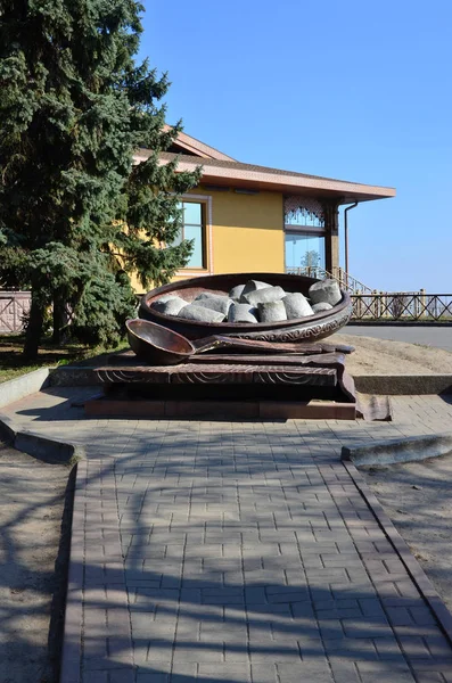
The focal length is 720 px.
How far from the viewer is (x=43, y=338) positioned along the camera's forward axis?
57.9 ft

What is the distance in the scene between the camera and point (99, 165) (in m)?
12.3

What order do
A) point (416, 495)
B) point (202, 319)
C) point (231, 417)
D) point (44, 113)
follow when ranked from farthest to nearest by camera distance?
1. point (44, 113)
2. point (202, 319)
3. point (231, 417)
4. point (416, 495)

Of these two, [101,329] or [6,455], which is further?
[101,329]

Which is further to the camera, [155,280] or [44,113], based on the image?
[155,280]

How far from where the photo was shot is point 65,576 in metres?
3.92

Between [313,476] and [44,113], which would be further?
[44,113]

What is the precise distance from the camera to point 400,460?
618cm

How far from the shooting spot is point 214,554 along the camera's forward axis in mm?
4031

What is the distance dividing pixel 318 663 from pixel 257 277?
9.27 meters

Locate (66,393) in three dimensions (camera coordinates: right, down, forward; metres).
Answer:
(-2.28, 0.74, 10.25)

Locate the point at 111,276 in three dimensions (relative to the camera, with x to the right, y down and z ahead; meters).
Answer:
(-2.06, -1.17, 12.81)

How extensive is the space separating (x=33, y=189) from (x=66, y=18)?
2.85 metres

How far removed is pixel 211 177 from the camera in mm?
22062

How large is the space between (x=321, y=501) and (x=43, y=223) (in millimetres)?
9412

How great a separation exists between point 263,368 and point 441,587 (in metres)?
4.39

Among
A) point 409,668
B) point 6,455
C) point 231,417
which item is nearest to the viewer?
point 409,668

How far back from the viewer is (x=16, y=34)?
12.0 meters

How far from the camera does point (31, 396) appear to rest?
32.9 ft

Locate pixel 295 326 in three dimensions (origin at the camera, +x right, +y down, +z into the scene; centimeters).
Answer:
(88, -20, 908)

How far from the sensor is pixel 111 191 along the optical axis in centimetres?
1246

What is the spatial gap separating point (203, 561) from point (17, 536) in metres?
1.36

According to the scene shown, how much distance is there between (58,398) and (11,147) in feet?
16.1
